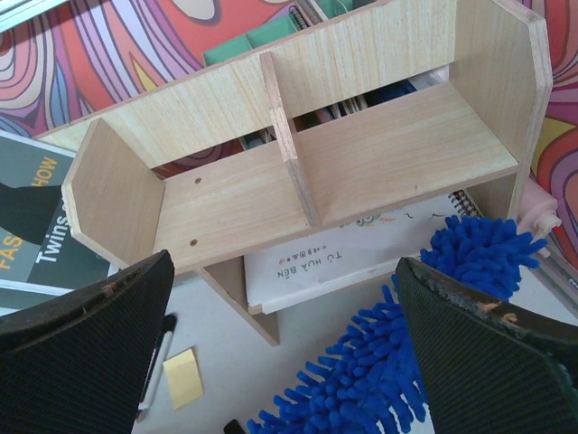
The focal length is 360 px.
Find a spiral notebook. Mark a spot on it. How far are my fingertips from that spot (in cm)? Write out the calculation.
Where the fingertips would meet: pixel (284, 262), depth ≈ 14.9 cm
Spiral notebook: pixel (300, 270), depth ≈ 44.7 cm
Ahead = object depth - fingertip depth = 44.7 - 14.9 = 29.8 cm
Right of the fingertips ≈ 1.7 cm
Down from the fingertips ≈ 4.5 cm
Straight-line distance = √(ahead² + right² + down²) = √(29.8² + 1.7² + 4.5²) = 30.2 cm
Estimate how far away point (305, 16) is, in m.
0.535
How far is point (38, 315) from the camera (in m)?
0.081
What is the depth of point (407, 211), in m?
0.445
